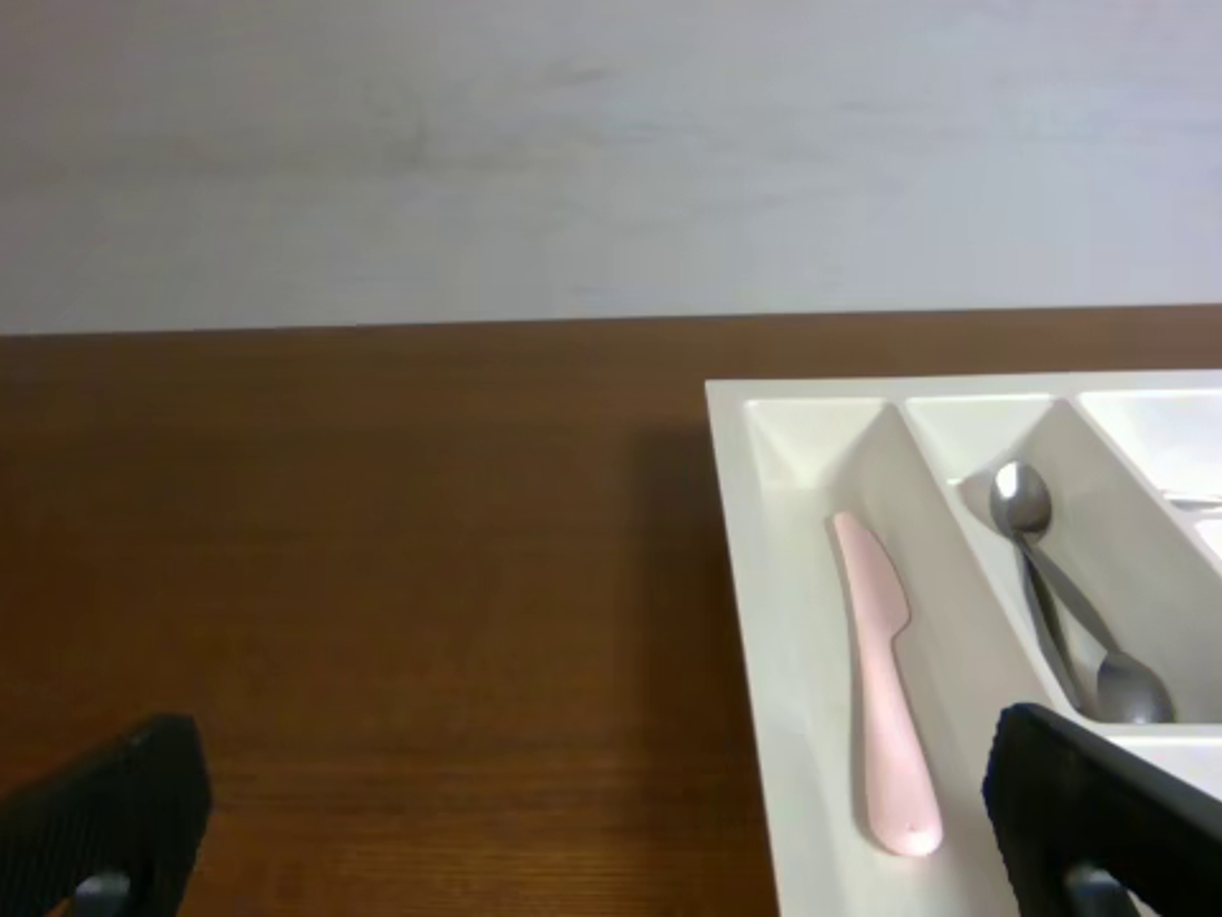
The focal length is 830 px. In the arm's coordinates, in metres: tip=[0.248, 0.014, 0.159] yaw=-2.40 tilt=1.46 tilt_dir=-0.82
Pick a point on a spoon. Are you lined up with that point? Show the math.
Spoon: pixel (1136, 701)
Spot straight below the gripper: below the picture
Gap right in the picture ≈ 0.188 m
Gap up in the picture ≈ 0.143 m
Picture right, in the arm's axes = (cos(yaw), sin(yaw)) = (cos(-2.40), sin(-2.40)) = (-0.737, -0.675)
Picture up, in the arm's axes = (-sin(yaw), cos(yaw)) = (0.675, -0.737)
Move = gap right × picture right + gap up × picture up = 0.188 × (-0.737, -0.675) + 0.143 × (0.675, -0.737) = (-0.042, -0.232) m
Goal = tip + move = (0.248, 0.014) + (-0.042, -0.232) = (0.206, -0.218) m
Distance to move = √((-0.042)² + (-0.232)²) = 0.236 m
Lined up (within 0.02 m)? 0.236 ≥ 0.02, so no
